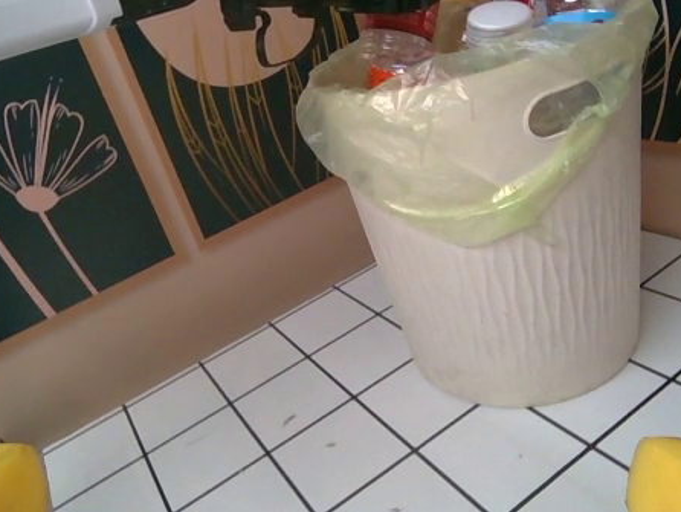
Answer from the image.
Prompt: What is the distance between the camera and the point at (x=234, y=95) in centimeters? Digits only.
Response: 75.8

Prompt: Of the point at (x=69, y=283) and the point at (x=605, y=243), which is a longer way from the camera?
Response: point at (x=69, y=283)

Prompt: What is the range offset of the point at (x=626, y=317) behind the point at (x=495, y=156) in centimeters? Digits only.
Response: 11.1

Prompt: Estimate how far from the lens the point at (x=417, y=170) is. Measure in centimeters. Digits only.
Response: 40.8

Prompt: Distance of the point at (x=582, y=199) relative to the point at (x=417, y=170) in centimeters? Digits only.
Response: 11.4

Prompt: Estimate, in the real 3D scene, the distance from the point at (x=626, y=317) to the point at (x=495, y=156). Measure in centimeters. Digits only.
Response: 20.9

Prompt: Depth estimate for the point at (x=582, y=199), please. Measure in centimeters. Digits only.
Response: 41.2

